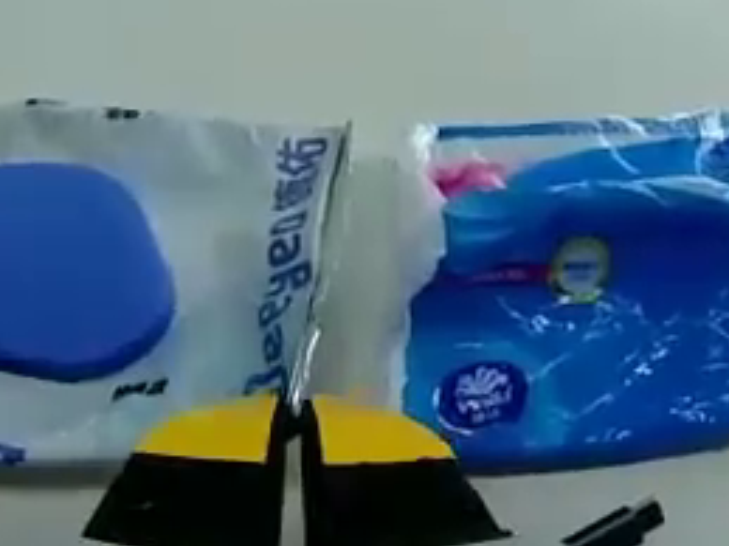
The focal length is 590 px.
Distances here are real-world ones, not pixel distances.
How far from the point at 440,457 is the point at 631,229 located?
0.284ft

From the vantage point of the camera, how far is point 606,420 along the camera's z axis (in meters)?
0.14

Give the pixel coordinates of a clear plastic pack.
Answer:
(57, 277)

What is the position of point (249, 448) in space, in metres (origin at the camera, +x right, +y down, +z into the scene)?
(-0.018, 0.030, 0.096)

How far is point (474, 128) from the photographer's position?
193mm

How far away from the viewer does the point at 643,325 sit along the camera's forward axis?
0.487 ft

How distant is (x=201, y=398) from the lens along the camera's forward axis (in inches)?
5.78

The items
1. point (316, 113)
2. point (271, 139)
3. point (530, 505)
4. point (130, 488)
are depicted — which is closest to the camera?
point (130, 488)

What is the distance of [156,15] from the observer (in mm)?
238

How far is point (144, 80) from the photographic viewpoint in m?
0.22

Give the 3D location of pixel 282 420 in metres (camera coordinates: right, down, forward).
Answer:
(-0.014, 0.027, 0.106)

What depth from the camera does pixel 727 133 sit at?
0.574ft

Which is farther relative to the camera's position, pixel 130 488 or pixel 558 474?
pixel 558 474

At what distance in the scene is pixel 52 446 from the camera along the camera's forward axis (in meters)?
0.14

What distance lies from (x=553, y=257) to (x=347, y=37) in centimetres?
12.7

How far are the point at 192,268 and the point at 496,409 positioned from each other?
0.09 m

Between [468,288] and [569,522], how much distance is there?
0.07 meters

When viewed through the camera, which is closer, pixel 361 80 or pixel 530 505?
pixel 530 505

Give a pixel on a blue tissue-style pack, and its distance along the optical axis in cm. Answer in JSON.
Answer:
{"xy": [631, 299], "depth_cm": 15.1}
